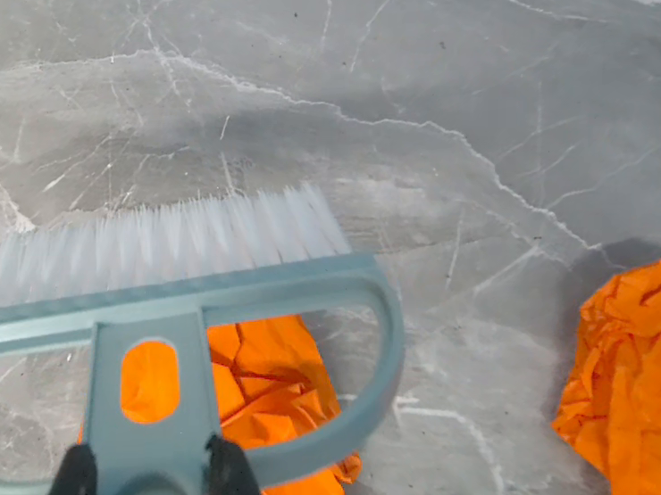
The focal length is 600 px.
Straight-line distance, the surface at (366, 50) to the brush at (152, 299): 20.4 cm.
Comparing the surface at (135, 297) with the surface at (348, 165), the object at greater depth is the surface at (348, 165).
Of the brush at (152, 299) and the surface at (525, 488), the one sitting further away is the surface at (525, 488).
As the crow flies, the surface at (348, 165) to the surface at (539, 56) is 9.4 cm.
The surface at (539, 56) is at a depth of 28.9 cm.
